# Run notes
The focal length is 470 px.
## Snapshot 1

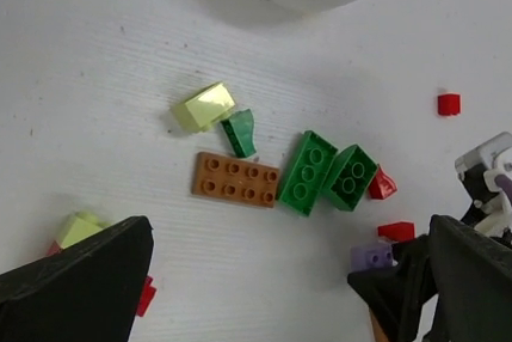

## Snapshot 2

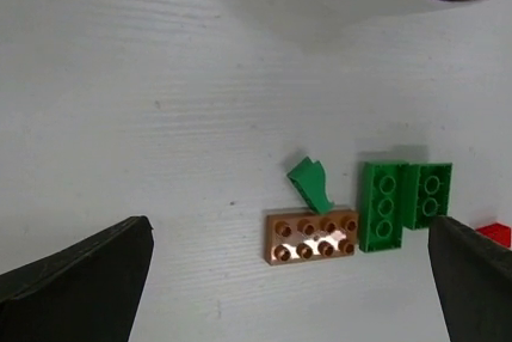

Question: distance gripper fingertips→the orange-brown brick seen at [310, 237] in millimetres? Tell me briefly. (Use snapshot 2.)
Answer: 159 mm away.

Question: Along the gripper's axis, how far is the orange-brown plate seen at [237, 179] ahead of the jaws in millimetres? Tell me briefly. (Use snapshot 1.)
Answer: Around 134 mm to go.

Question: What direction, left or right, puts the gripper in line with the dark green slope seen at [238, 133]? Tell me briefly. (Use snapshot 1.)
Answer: Left, that's it.

